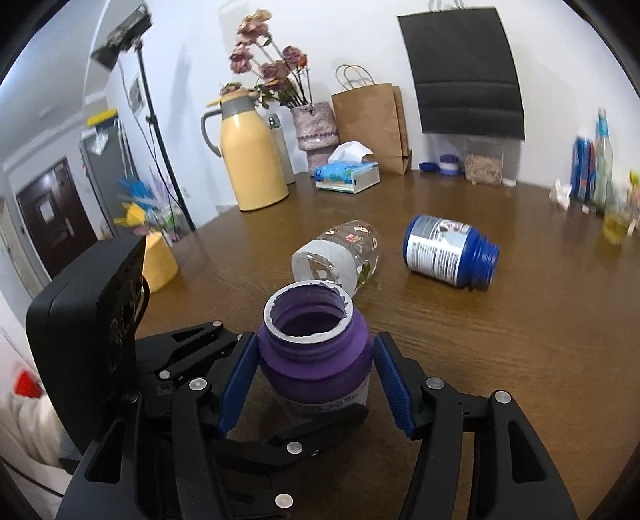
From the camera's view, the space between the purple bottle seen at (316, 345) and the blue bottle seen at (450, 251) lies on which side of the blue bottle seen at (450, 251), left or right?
left
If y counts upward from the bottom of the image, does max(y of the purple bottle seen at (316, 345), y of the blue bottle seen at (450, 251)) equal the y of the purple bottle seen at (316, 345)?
no
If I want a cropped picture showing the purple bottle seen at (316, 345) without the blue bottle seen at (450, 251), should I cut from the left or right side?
right
